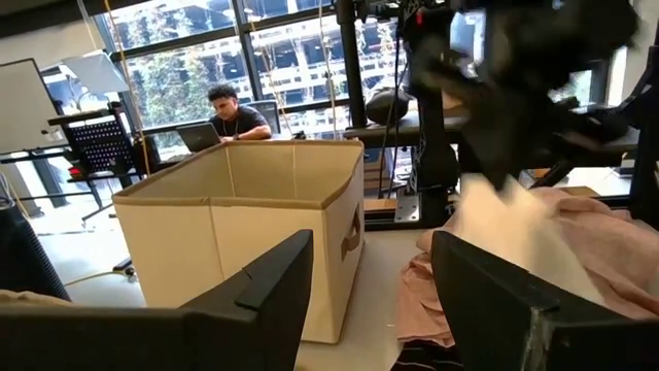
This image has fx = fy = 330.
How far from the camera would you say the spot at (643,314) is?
Its depth is about 35.3 centimeters.
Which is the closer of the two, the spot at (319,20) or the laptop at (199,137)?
The laptop at (199,137) is closer.
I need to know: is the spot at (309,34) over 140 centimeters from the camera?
yes
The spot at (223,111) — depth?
274.0 centimeters from the camera.
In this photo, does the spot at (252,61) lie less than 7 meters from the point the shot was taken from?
yes
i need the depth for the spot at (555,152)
28.3 centimeters.
